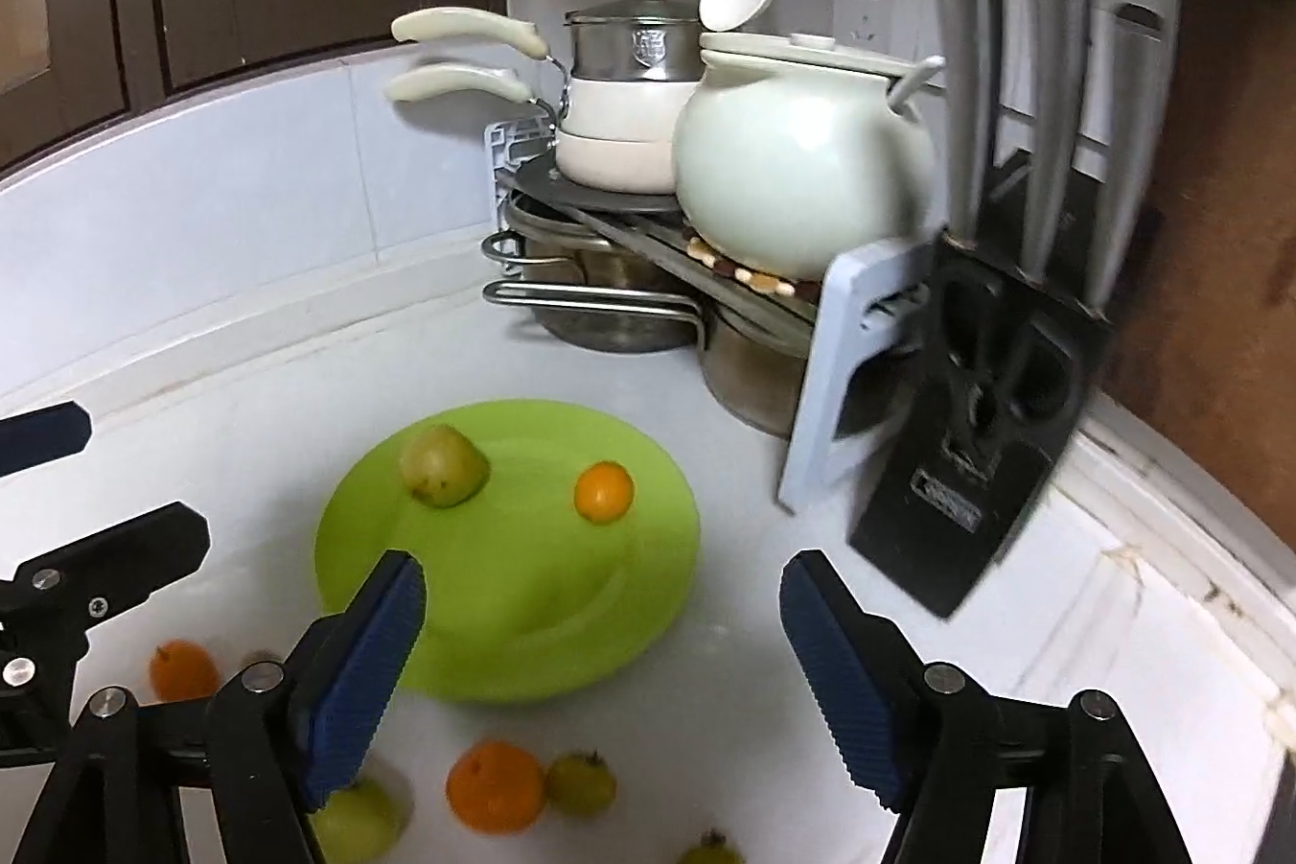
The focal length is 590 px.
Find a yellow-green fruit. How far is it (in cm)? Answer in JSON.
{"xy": [444, 467], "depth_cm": 32.7}
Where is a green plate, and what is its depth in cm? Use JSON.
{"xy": [519, 599], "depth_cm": 29.7}
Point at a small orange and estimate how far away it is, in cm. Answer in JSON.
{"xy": [605, 491], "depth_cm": 32.7}
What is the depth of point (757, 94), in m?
0.25
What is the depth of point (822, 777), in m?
0.21
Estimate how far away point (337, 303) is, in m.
0.52
